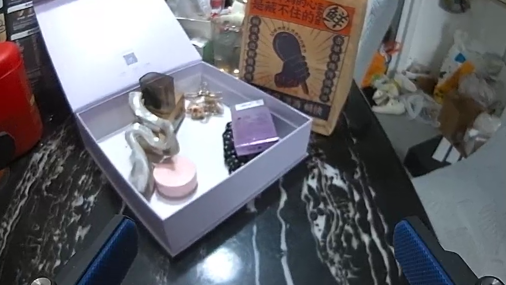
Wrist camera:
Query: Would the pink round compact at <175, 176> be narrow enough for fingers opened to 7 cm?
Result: Yes
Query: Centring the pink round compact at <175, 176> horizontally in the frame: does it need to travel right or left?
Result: Right
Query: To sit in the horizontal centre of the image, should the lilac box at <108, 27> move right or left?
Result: Right
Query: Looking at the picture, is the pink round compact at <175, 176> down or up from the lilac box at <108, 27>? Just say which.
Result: Down
